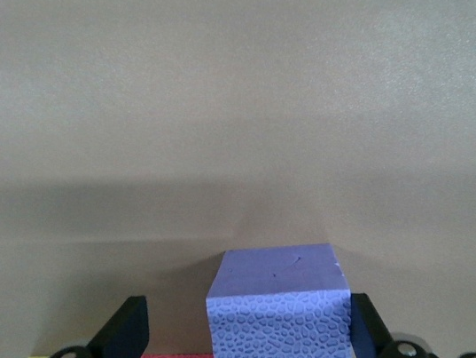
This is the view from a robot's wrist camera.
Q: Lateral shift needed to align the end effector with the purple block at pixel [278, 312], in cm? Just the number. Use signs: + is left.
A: -1.3
